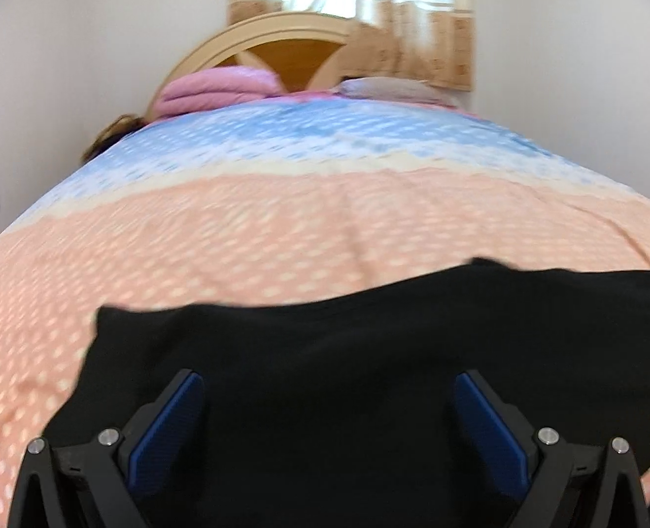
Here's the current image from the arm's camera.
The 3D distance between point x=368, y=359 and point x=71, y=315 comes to 228 millimetres.
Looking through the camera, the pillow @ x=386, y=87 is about 1350 millimetres away.
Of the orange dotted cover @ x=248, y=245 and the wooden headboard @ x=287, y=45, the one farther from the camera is the wooden headboard.
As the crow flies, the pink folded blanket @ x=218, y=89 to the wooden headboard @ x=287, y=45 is 563 millimetres.
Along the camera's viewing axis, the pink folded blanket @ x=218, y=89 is 1168 millimetres out.
